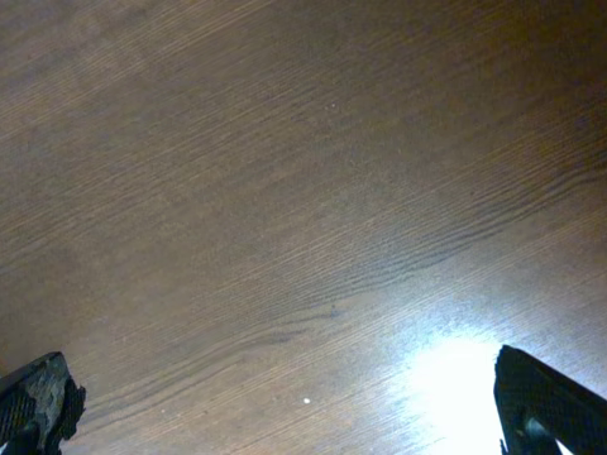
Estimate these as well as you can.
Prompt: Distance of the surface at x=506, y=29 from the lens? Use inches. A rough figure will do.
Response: Roughly 15 inches.

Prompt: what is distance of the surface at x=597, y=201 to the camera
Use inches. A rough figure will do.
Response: The surface at x=597, y=201 sits about 16 inches away.

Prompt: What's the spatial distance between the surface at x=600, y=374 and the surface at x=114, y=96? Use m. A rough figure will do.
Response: It's about 0.51 metres.

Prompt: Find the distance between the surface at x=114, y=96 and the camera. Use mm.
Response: 347 millimetres or so.

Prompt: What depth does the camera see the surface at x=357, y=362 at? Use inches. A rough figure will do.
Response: 15 inches, roughly.

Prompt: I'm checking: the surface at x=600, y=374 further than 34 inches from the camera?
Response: No

